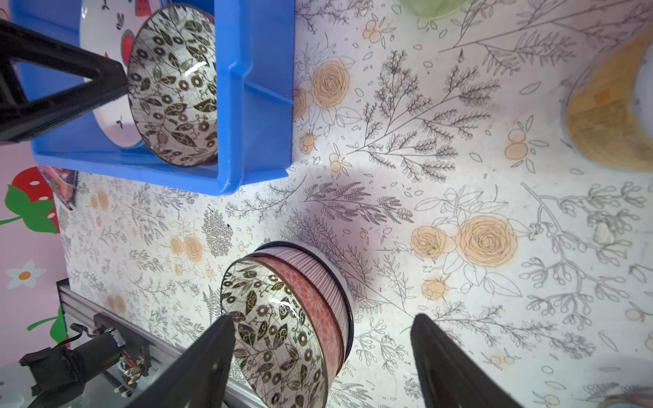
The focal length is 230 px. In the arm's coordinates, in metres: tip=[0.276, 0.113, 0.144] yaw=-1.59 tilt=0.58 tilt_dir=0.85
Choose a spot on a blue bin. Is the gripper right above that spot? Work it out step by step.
Blue bin: pixel (248, 92)
Spot straight below the gripper: (384, 241)
Gap right in the picture ≈ -0.085 m
Gap up in the picture ≈ 0.114 m
Picture right, in the arm's axes = (cos(yaw), sin(yaw)) = (cos(-1.59), sin(-1.59)) = (-0.019, -1.000)
Picture up, in the arm's axes = (-sin(yaw), cos(yaw)) = (1.000, -0.019)
Move = gap right × picture right + gap up × picture up = -0.085 × (-0.019, -1.000) + 0.114 × (1.000, -0.019) = (0.116, 0.083) m
Goal = tip + move = (0.276, 0.113) + (0.116, 0.083) = (0.392, 0.196) m
Length of the move = √(0.116² + 0.083²) = 0.143 m
Lined up (within 0.02 m)? 0.143 ≥ 0.02, so no
